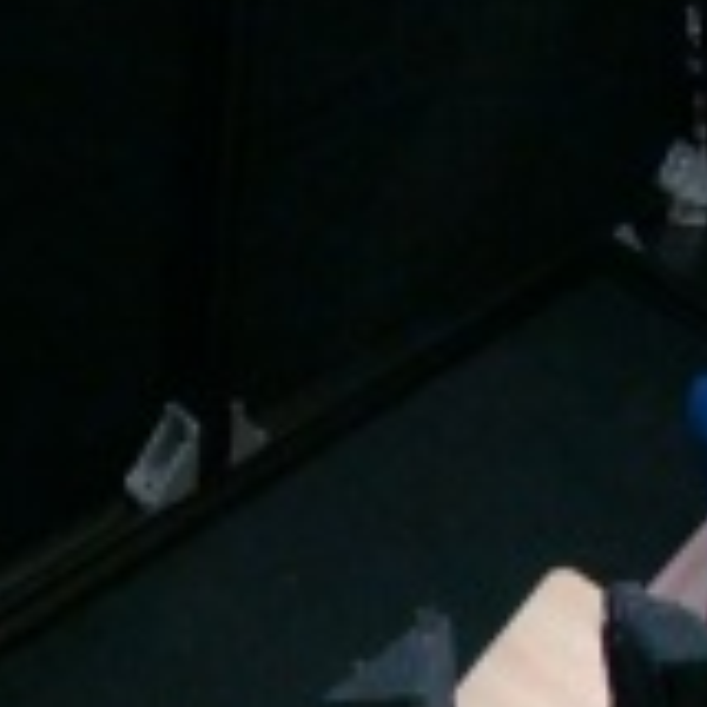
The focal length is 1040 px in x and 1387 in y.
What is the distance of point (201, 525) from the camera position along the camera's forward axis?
604mm

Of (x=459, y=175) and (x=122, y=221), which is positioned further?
(x=459, y=175)

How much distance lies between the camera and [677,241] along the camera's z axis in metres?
0.978

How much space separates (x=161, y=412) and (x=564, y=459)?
11.12 inches

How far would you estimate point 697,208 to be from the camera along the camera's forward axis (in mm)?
1003

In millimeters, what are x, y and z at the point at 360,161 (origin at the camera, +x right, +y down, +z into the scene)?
(6, -88, 653)

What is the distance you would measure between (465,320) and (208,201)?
288 mm

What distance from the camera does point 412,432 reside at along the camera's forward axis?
70.4 centimetres

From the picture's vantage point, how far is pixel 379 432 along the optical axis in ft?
2.291

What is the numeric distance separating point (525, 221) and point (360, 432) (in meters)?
0.230

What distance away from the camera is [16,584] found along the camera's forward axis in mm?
531

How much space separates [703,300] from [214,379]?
1.621 feet

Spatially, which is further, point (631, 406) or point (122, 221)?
point (631, 406)

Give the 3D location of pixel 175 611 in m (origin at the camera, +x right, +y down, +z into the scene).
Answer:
(-0.092, 0.102, 0.553)

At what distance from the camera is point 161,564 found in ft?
1.896

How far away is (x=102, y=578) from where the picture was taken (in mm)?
555

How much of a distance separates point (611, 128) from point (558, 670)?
649 millimetres

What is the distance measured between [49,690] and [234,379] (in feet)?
0.560

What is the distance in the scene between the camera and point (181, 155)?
539 millimetres

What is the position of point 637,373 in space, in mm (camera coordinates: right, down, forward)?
(230, 11, 816)
